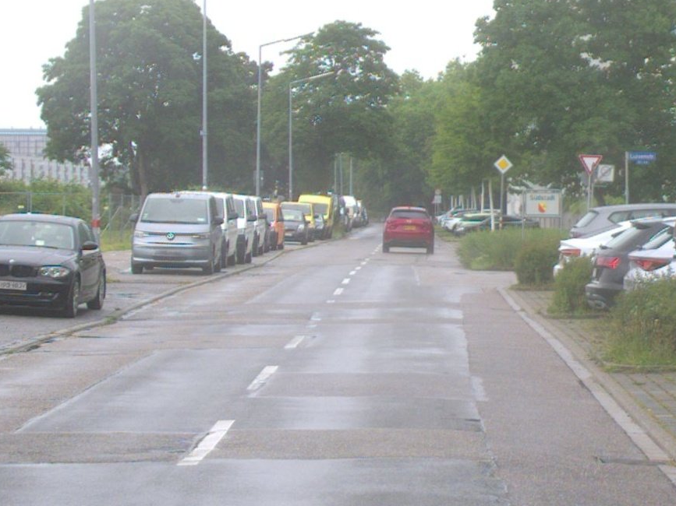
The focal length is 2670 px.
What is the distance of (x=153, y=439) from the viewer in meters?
18.9

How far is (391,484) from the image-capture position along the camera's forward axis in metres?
15.6

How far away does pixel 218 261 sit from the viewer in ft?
205

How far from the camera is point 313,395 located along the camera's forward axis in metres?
23.1

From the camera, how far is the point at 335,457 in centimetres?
1723

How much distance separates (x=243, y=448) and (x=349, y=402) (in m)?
4.05

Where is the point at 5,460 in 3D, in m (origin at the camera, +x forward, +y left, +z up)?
(17.19, 2.12, -1.32)

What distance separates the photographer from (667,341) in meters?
26.0

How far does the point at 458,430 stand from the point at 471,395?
370cm

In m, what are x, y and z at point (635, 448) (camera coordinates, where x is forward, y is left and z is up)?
(19.42, -2.17, -1.42)

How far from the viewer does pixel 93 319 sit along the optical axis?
38256mm

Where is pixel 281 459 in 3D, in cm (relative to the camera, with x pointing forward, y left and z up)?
(1706, 36, -131)

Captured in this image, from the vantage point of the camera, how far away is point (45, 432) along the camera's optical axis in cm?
1960

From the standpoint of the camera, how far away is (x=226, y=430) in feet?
63.8
